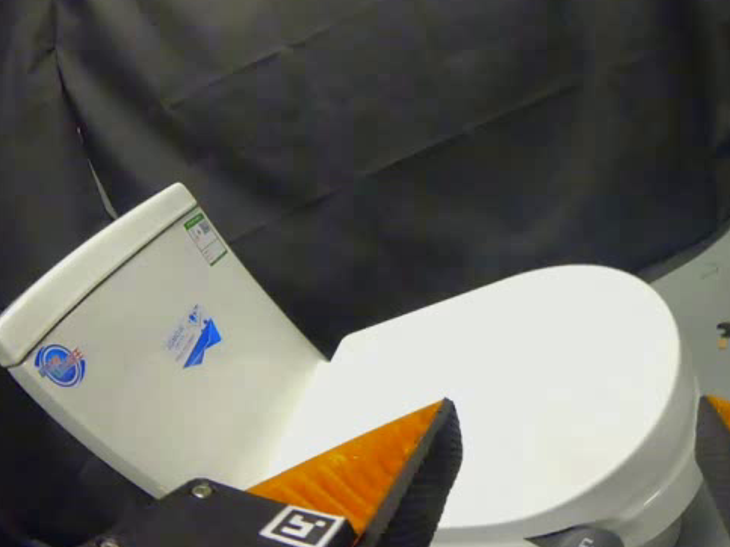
Estimate depth: the spot at (428, 173). Report lengths in mm.
1011mm.
Estimate depth: the spot at (706, 357). Report lengths in mm.
711mm.
Estimate depth: the spot at (709, 248). Report lengths in mm.
914mm.
Estimate depth: the spot at (556, 225). Report lengths in mm.
1004mm.
